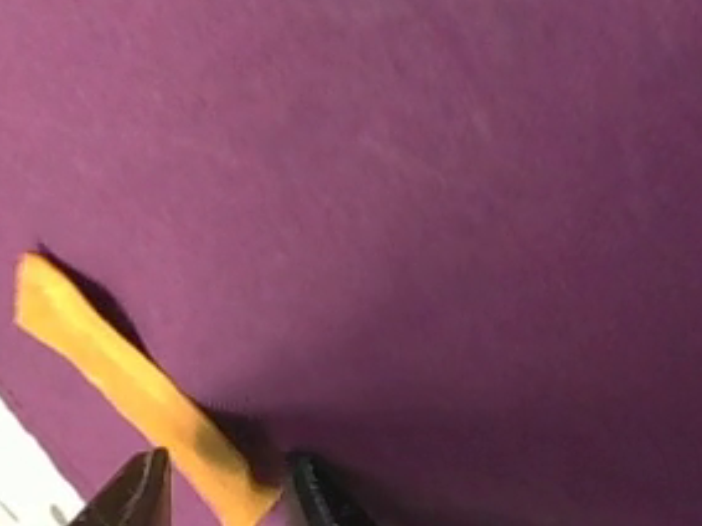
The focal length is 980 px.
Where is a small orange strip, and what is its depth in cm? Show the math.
Pixel: (58, 316)
Opposite edges: (18, 274), (259, 521)
Size in pixels = √((259 − 18)² + (521 − 274)²) = 345 px
Real size ≈ 5.7 cm
Depth = focal length × real size ÷ size in pixels = 980 × 5.7 ÷ 345 = 16.2 cm
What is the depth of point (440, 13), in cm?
7.5
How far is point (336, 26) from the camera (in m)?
0.08
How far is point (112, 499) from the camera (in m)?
0.12
